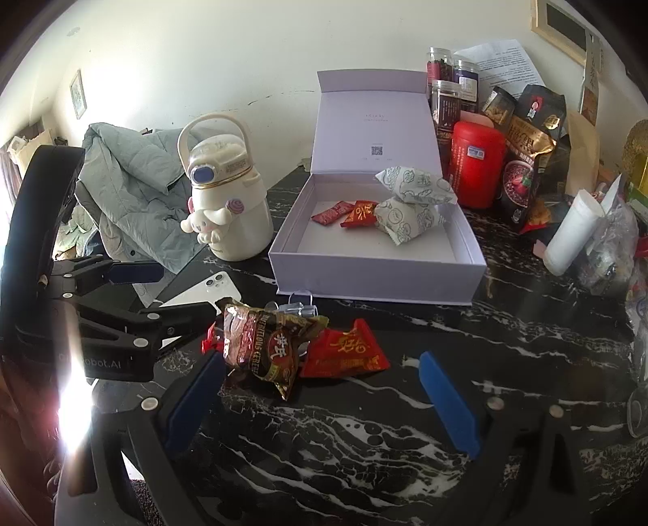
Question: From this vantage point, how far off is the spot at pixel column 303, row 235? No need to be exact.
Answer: About 36 centimetres

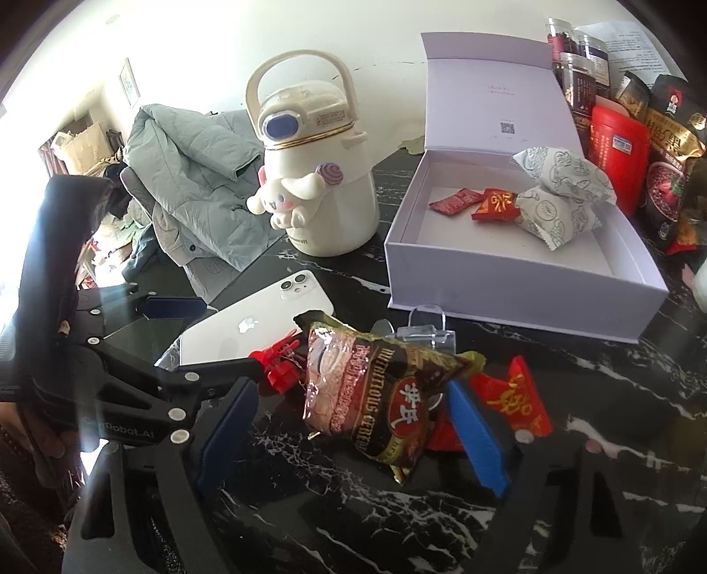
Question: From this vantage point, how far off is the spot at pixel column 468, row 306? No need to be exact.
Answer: About 18 centimetres

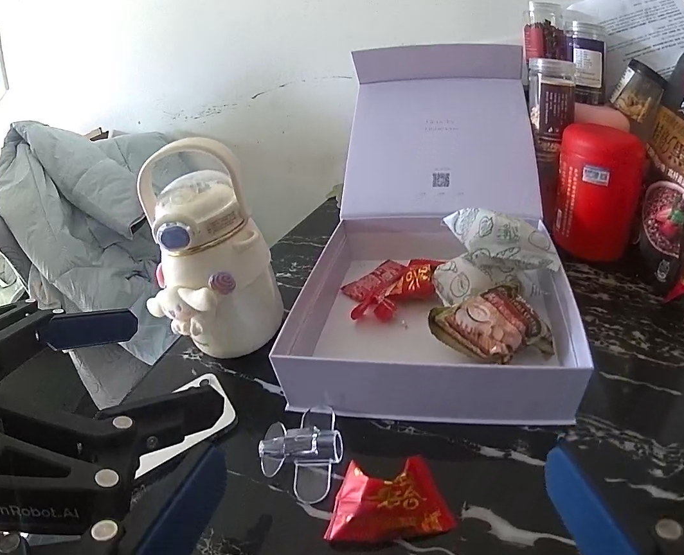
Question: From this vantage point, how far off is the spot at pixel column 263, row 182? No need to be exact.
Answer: About 88 centimetres

